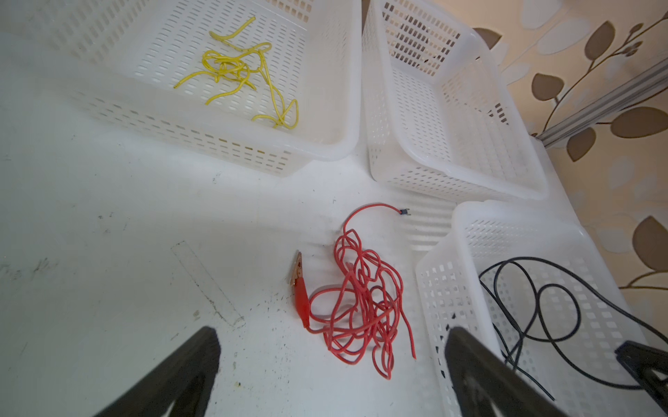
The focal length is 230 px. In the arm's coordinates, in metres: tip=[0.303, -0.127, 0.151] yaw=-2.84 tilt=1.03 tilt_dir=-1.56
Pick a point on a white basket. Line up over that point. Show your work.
White basket: at (451, 148)
Where the gripper would land: (263, 343)
Error right in the picture ≈ 0.304 m
Error up in the picture ≈ 0.300 m
Picture right, in the arm's axes = (cos(yaw), sin(yaw)) = (cos(-2.84), sin(-2.84)) = (-0.955, -0.297)
Picture up, in the arm's axes = (-sin(yaw), cos(yaw)) = (0.297, -0.955)
Move = error right * picture right + error up * picture up = 0.304 * (-0.955, -0.297) + 0.300 * (0.297, -0.955) = (-0.201, -0.377) m
New position = tip + move = (0.303, -0.127) + (-0.201, -0.377) = (0.102, -0.504) m
Length of the move = sqrt((-0.201)^2 + (-0.377)^2) = 0.427 m
Already lined up (within 0.02 m)? 0.427 >= 0.02, so no
